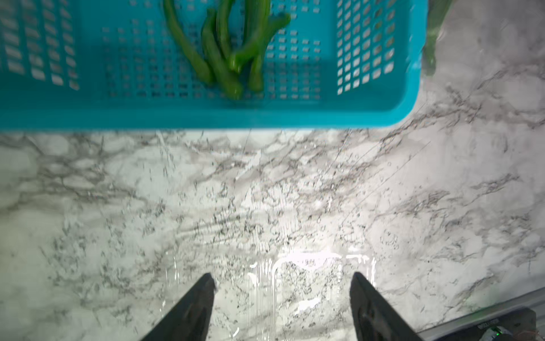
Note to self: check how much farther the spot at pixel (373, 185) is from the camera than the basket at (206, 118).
Seen from the camera, the spot at pixel (373, 185) lies further off than the basket at (206, 118) by about 0.14m.

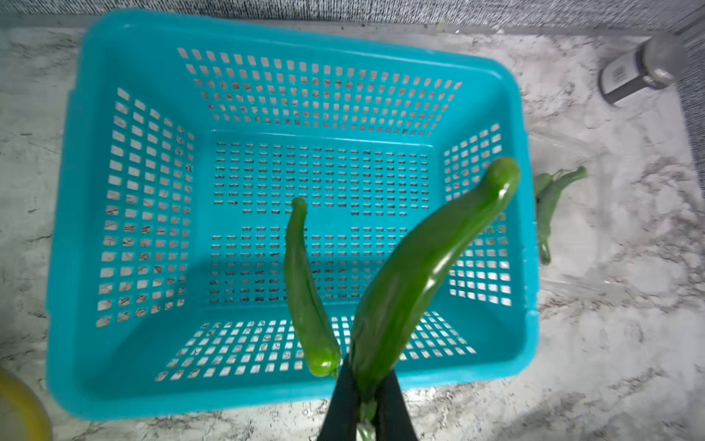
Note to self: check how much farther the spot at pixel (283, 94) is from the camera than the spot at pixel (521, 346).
Seen from the camera, the spot at pixel (283, 94) lies further off than the spot at pixel (521, 346) by about 0.03m.

